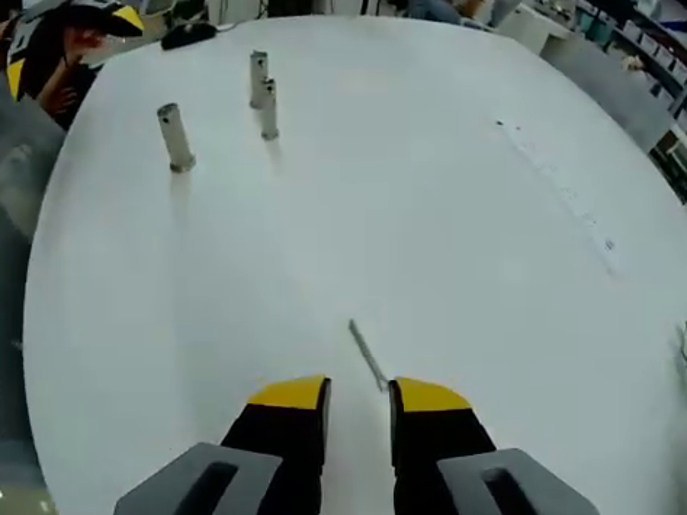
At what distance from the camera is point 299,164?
266 mm

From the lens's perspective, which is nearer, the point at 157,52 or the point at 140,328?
the point at 140,328

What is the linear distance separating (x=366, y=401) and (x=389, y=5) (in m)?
3.508

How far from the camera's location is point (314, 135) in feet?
0.953

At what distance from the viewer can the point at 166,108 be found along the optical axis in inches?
7.86

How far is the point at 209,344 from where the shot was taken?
0.581 feet

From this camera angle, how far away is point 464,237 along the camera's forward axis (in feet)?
0.805

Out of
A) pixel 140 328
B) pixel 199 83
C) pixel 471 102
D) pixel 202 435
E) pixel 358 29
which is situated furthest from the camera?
pixel 358 29

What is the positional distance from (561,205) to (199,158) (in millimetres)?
394

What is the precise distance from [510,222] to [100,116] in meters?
0.518

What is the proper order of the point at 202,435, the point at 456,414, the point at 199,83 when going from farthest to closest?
the point at 199,83 → the point at 202,435 → the point at 456,414

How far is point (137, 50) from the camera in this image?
0.412 m

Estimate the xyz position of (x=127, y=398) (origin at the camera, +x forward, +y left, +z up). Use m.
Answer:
(0.147, 0.140, -0.093)

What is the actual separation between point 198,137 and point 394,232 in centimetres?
22.0

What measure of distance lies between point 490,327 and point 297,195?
184 millimetres

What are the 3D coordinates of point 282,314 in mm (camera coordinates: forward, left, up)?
(194, 39, -37)

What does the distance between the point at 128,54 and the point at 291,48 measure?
35.9 centimetres

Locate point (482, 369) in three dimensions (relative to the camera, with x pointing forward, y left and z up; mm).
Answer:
(188, -96, -79)

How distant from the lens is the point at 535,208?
0.916 feet

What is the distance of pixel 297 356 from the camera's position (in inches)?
7.13

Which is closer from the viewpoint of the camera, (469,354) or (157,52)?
(469,354)

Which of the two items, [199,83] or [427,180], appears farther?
[199,83]

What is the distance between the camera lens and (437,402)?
0.284 feet
